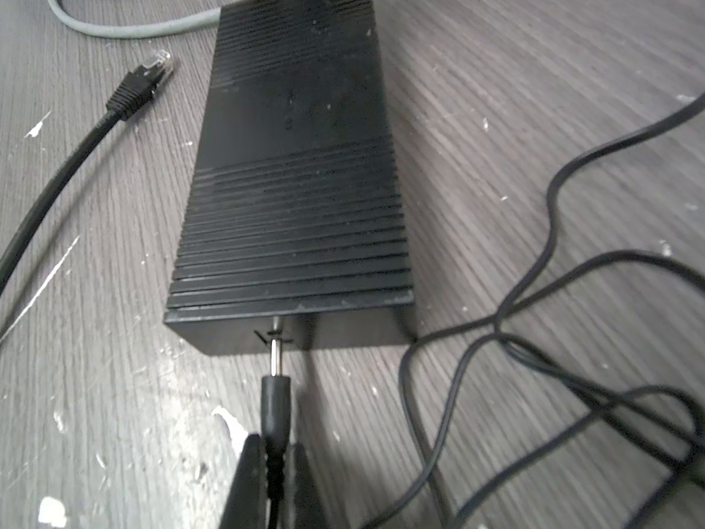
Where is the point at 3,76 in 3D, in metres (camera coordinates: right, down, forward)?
(-0.244, -0.124, 0.221)

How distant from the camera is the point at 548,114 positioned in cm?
14.1

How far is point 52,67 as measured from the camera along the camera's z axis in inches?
8.43

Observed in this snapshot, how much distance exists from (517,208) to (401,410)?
6.9 centimetres

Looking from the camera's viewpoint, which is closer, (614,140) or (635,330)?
(635,330)

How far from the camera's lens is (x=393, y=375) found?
109 mm

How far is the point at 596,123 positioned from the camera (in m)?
0.137

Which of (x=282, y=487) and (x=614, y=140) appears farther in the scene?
(x=614, y=140)

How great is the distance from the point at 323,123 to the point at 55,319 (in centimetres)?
12.5

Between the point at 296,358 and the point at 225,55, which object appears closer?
the point at 296,358

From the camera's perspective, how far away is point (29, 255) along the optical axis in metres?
0.147

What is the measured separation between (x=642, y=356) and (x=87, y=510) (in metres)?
0.155

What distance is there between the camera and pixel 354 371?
11.1 cm

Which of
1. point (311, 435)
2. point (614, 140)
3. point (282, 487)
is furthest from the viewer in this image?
point (614, 140)

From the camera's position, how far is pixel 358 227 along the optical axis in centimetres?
10.1

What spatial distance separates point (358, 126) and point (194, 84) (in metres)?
0.116

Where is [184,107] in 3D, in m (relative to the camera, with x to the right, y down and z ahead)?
(-0.085, -0.074, 0.174)

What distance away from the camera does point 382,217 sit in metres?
0.101

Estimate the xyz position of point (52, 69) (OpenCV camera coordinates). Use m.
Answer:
(-0.197, -0.121, 0.213)

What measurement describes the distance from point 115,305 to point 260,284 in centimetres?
7.4

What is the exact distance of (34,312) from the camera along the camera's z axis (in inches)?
5.28

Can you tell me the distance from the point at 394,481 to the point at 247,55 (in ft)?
0.472

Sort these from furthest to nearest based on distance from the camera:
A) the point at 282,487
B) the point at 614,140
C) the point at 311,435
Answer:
the point at 614,140 → the point at 311,435 → the point at 282,487
